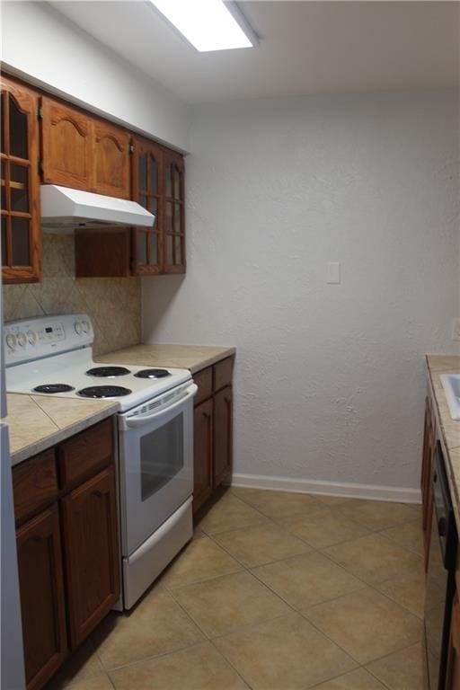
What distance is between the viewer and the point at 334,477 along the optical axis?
3473mm

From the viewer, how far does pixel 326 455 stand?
3465 mm

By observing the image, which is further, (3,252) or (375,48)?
(375,48)

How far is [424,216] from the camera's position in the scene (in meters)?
3.17

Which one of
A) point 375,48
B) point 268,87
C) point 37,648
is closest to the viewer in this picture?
point 37,648

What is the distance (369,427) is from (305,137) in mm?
1688

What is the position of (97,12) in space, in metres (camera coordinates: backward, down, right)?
(-2.09, -1.19, -0.48)

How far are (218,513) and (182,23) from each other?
93.1 inches

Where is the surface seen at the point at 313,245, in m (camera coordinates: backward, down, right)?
(-3.33, -0.57, 0.47)

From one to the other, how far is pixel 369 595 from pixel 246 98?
261 cm

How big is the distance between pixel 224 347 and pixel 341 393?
748 mm

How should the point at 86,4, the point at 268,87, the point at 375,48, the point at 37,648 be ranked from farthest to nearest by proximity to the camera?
the point at 268,87 > the point at 375,48 > the point at 86,4 > the point at 37,648

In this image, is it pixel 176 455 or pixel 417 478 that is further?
pixel 417 478

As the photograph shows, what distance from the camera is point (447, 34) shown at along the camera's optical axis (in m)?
2.32

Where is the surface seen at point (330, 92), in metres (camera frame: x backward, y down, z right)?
(-3.17, -1.37, 0.54)

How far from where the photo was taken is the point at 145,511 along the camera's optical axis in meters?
2.32

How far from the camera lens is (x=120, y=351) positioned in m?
3.34

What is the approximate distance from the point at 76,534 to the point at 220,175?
226cm

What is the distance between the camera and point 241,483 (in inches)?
142

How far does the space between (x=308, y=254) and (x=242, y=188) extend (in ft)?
1.81

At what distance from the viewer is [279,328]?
344 cm

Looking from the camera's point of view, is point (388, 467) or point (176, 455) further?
point (388, 467)

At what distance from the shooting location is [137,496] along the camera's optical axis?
224 centimetres
